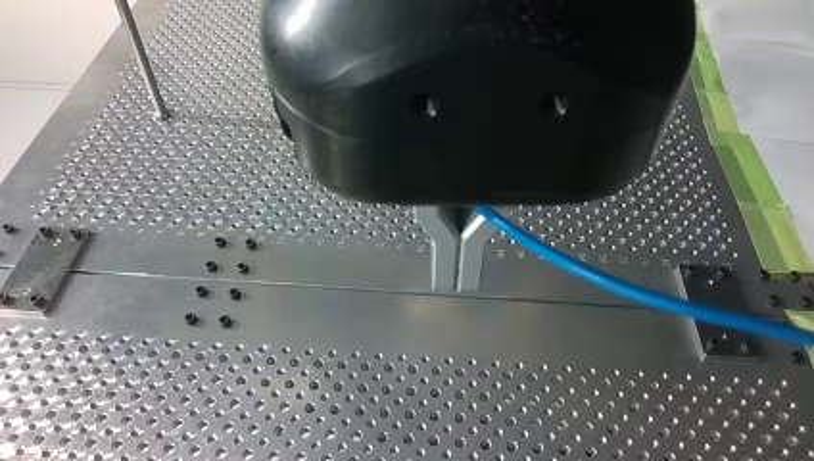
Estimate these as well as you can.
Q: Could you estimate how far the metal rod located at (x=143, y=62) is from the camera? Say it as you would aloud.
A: sixty-four centimetres
